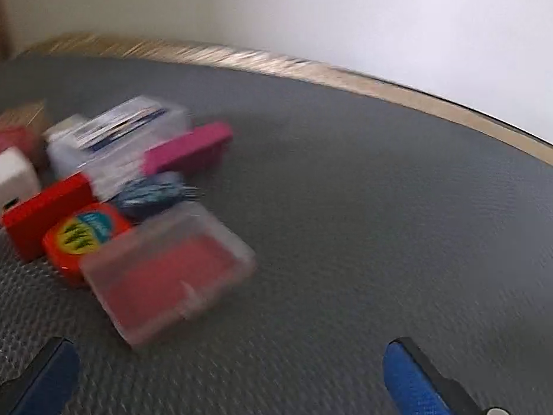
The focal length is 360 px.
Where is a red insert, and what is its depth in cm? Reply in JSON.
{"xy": [168, 274], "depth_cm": 16.4}
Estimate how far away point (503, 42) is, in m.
0.27
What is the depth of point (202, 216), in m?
0.18
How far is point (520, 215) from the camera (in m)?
0.20
